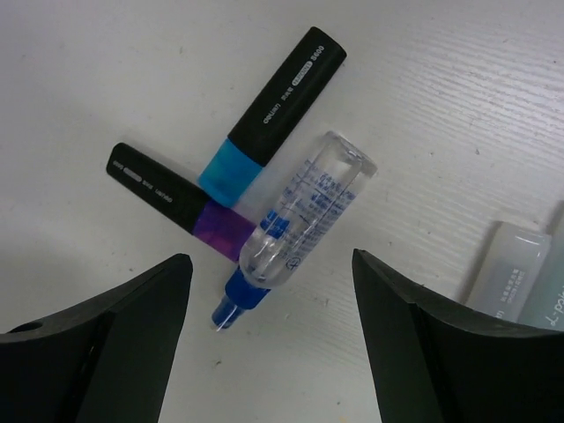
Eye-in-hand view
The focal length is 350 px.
farthest of point (279, 329) and point (290, 95)	Point (279, 329).
point-to-point distance point (247, 200)–point (253, 235)	2.6 centimeters.
farther object (point (462, 82) | point (247, 200))	Point (247, 200).
distance from camera to point (214, 226)	20.2 centimeters.
point (253, 235) depth estimate	19.5 centimeters.
real distance point (344, 73) to point (279, 329)	15.5 centimeters.
point (344, 73) observed depth	18.3 centimeters.
